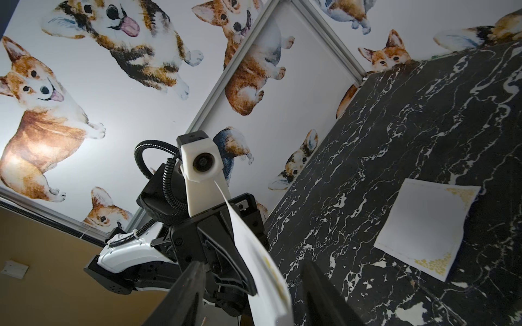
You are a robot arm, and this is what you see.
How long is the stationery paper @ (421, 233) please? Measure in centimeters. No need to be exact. 14cm
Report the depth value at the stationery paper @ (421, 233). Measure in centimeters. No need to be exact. 30cm
